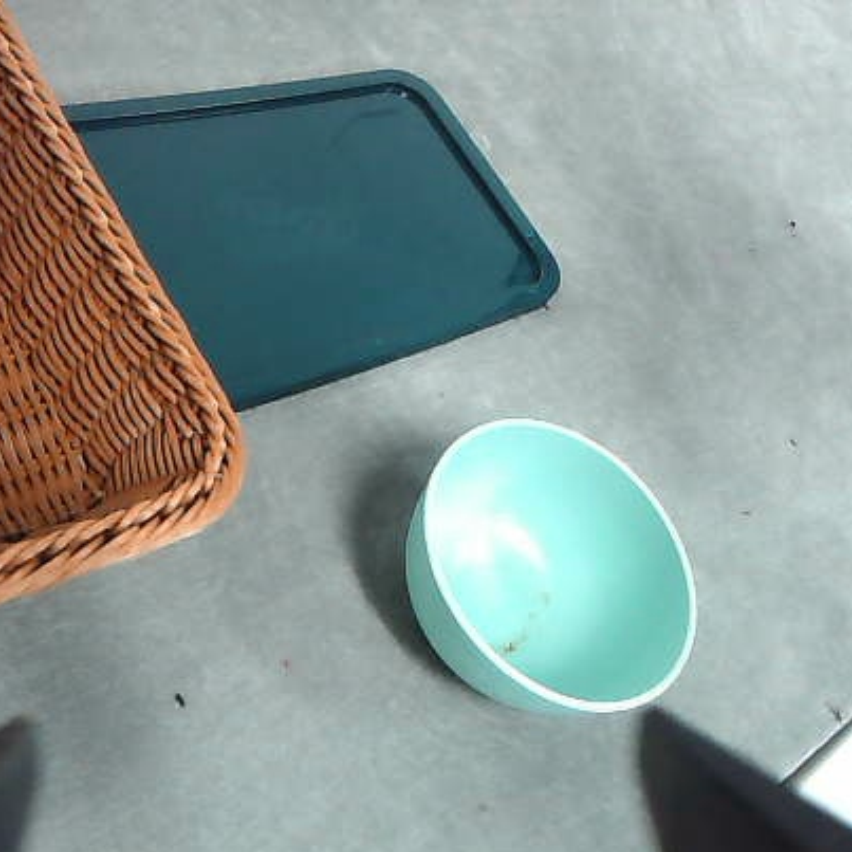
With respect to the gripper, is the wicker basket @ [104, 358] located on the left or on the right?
Going by the photo, left.

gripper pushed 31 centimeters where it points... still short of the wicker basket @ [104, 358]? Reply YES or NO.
NO.

